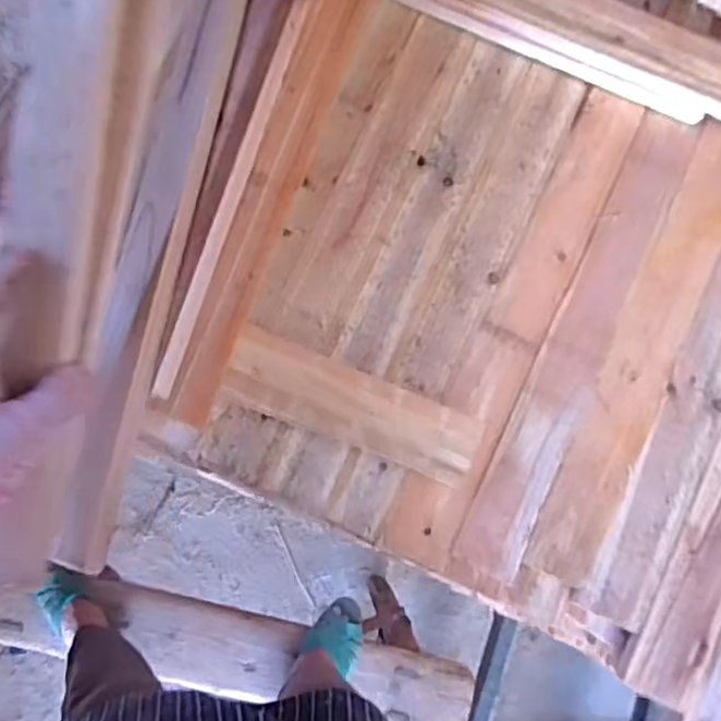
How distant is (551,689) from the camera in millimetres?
1694

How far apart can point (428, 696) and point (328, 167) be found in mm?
1090

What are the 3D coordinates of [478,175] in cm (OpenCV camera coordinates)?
(9.5, -15.3, 57.5)

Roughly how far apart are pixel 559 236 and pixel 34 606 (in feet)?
3.54

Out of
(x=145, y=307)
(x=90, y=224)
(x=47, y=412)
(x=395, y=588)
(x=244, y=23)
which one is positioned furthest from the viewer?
(x=395, y=588)

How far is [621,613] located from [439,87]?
0.45 metres

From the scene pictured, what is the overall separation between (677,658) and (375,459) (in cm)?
27.3

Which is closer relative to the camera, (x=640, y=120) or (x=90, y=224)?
(x=90, y=224)

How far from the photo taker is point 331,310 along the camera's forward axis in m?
0.55

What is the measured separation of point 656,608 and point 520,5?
1.592 feet

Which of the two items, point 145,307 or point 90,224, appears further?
point 145,307

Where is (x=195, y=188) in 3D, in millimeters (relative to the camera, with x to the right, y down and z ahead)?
(-118, -121, 474)

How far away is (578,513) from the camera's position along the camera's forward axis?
1.812 ft

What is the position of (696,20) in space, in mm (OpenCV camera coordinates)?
(289, -297, 620)

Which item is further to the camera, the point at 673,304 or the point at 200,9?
the point at 673,304

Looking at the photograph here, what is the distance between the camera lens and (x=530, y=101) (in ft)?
1.94

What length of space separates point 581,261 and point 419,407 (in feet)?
0.62

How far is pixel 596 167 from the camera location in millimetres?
591

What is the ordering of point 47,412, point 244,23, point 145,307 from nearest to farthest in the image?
point 47,412 → point 145,307 → point 244,23

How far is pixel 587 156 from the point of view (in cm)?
59.1

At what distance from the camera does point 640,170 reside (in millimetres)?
597

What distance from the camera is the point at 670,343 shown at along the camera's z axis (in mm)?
578

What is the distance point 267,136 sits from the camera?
0.49 metres
